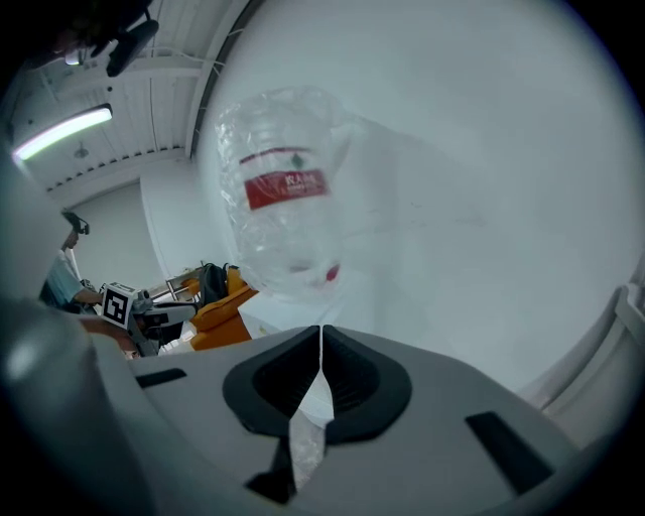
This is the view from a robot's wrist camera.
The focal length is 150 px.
Looking at this photo, what's the depth of point x=459, y=211? Measure in metres. Round it. Return JSON.
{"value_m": 0.29}
Which is more close to camera, the red label at pixel x=287, y=189 or point x=200, y=223? Return JSON.
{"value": "red label at pixel x=287, y=189"}
please estimate depth for point x=385, y=130
Measure in metres. Round it. Return JSON.
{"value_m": 0.33}
Give the depth of point x=270, y=146 relative to the camera. Measure in metres. Round it. Return JSON.
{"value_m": 0.25}
Camera distance of point x=443, y=223? Measure in metres. Round it. Return JSON.
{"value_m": 0.32}
Which is at a greater distance from the camera, point x=384, y=252 or point x=287, y=205? Return JSON.
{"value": "point x=384, y=252"}
